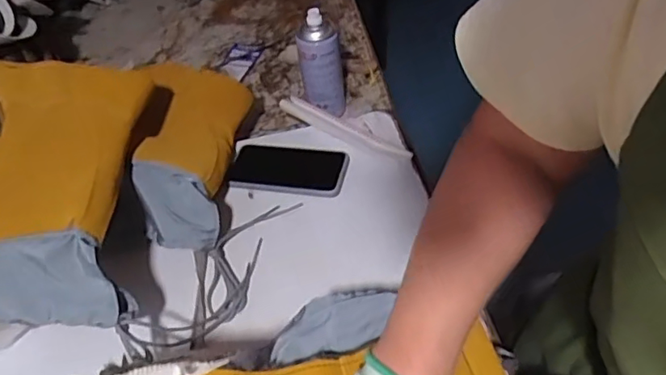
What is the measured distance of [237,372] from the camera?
408 mm

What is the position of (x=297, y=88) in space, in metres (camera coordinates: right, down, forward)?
(-0.063, -0.178, 1.009)

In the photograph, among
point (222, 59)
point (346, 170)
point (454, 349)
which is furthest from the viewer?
point (222, 59)

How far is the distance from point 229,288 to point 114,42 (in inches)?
30.00

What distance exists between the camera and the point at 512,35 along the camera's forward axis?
326 mm

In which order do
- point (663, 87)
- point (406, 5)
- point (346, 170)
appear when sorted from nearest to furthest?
1. point (663, 87)
2. point (346, 170)
3. point (406, 5)

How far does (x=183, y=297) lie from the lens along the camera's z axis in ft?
2.13

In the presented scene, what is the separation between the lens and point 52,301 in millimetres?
540

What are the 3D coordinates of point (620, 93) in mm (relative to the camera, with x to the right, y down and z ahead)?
(141, -46, 276)

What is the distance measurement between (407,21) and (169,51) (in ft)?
3.53

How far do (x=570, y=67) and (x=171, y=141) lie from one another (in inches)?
22.63

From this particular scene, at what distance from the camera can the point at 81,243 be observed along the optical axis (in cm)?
52.9

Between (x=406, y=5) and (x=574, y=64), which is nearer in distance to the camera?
(x=574, y=64)

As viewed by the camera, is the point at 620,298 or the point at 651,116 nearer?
the point at 651,116

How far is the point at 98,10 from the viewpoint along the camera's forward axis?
4.130ft

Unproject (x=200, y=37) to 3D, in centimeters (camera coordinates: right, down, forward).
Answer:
(-27.2, -30.8, 115.5)

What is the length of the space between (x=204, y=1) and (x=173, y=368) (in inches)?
39.80

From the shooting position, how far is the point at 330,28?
2.787 ft

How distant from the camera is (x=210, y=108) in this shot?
2.629 feet

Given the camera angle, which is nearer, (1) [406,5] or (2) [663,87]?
(2) [663,87]

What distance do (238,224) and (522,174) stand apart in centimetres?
43.9

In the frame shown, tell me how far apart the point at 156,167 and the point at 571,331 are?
463 millimetres

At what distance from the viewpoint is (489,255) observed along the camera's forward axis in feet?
1.24
